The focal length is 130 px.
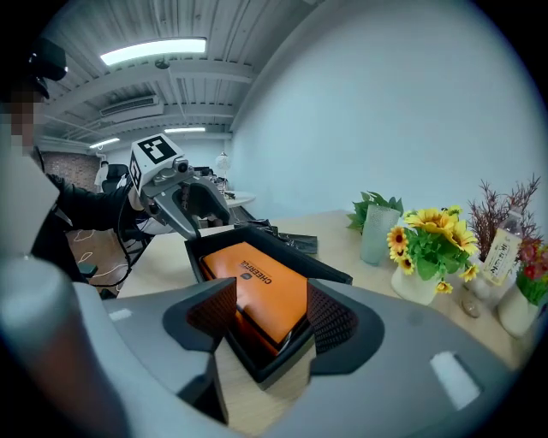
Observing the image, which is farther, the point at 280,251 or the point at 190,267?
the point at 190,267

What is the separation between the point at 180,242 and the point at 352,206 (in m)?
0.94

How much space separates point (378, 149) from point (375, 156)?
0.04 m

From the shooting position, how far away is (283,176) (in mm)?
1486

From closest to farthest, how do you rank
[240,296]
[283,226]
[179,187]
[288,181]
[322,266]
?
[240,296] < [322,266] < [179,187] < [283,226] < [288,181]

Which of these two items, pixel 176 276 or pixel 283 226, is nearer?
pixel 176 276

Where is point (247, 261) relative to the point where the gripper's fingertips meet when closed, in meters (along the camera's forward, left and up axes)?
(0.058, 0.027, -0.006)

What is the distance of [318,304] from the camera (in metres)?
0.07

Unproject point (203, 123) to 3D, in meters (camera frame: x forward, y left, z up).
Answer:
(3.661, 2.504, 3.329)

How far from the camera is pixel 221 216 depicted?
21.8 centimetres

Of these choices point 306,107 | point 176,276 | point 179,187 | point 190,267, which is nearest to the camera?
point 179,187

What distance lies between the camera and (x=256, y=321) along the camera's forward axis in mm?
90

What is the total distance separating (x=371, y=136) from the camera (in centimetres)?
56.7

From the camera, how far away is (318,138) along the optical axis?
0.93 meters

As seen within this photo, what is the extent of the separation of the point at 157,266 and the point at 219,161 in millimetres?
901

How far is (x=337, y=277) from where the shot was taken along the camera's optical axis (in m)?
0.12

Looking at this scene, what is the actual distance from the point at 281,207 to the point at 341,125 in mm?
1113

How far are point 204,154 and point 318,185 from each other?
4.63 metres

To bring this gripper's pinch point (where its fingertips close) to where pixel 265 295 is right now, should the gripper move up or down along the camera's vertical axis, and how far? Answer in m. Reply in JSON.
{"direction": "down", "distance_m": 0.024}

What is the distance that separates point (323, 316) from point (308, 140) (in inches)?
49.31

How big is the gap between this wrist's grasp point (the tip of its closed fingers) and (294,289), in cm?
4.7

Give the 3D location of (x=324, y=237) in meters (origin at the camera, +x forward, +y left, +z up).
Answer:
(0.417, -0.169, -0.069)

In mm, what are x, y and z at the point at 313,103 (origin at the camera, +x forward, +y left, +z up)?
(870, -342, 971)

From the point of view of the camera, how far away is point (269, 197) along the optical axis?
190.6 centimetres

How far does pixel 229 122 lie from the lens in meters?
3.80

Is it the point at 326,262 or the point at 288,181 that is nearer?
the point at 326,262

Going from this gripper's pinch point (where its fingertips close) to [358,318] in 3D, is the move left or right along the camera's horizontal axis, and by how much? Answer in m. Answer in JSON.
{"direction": "right", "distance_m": 0.042}
